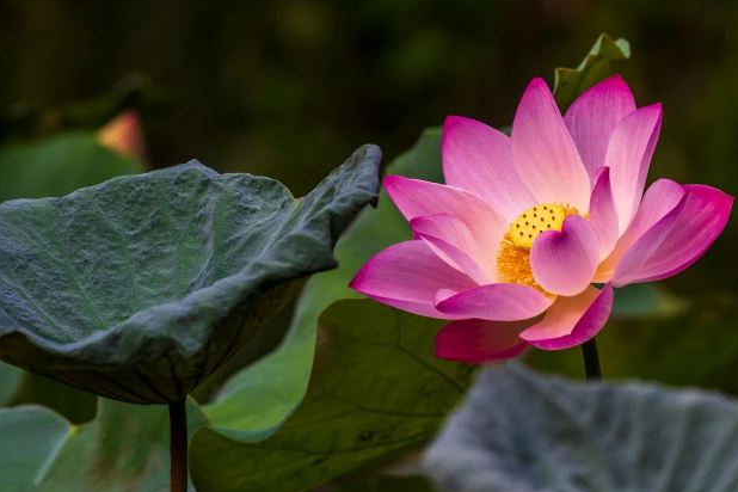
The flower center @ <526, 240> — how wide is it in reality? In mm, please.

48 mm

